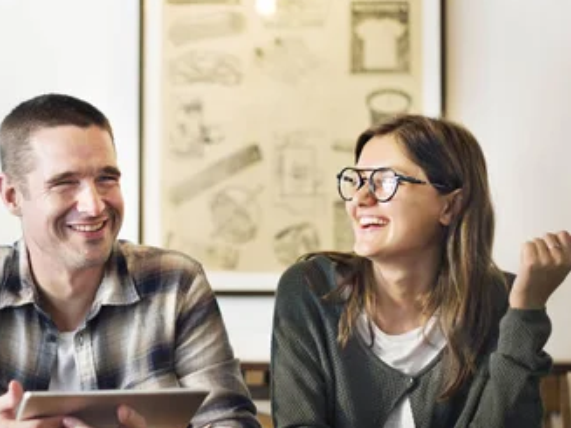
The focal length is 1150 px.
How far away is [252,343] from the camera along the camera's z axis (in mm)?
3029

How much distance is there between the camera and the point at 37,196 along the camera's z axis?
2150 mm

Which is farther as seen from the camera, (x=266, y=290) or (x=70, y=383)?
(x=266, y=290)

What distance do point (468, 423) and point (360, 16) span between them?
4.48ft

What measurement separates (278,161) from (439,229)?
80 cm

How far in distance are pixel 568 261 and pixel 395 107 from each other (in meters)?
1.07

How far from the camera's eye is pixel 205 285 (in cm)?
223

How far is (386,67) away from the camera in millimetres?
3089

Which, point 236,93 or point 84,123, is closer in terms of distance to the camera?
point 84,123

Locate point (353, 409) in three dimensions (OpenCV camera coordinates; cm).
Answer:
(13, 37, 214)

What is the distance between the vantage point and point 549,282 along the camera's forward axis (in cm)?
206

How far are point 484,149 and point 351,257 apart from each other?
0.87 m

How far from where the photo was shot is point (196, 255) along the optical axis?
9.95 ft

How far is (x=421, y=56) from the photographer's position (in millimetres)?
3095

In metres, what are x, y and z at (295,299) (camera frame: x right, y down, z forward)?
(0.02, 0.17, 2.27)

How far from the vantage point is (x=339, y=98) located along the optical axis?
308 centimetres

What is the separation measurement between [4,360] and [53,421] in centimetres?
45

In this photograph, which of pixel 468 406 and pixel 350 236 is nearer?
pixel 468 406

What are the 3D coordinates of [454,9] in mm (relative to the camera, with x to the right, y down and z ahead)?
(452, -547, 3131)

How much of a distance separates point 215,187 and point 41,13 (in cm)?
67

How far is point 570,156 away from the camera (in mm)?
3120
